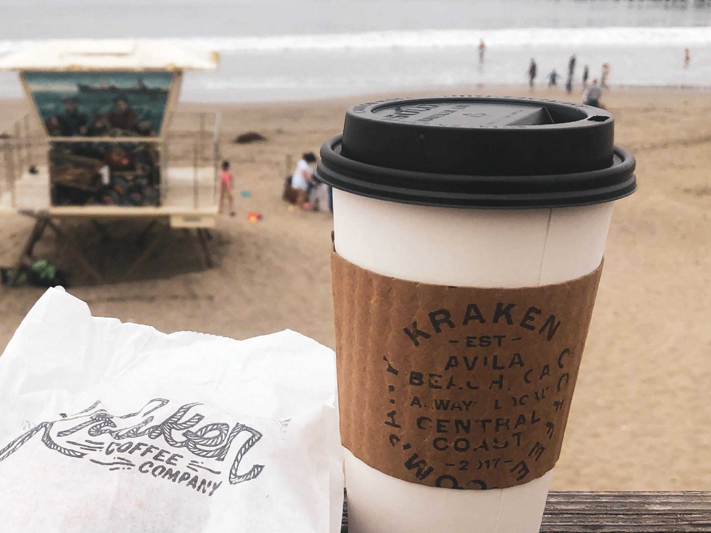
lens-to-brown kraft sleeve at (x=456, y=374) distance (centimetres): 41.0
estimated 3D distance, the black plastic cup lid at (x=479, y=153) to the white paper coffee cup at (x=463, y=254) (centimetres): 3.2
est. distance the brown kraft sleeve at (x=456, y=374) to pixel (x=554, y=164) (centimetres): 7.0
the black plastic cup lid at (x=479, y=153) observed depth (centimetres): 38.2
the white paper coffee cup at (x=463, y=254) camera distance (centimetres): 39.8
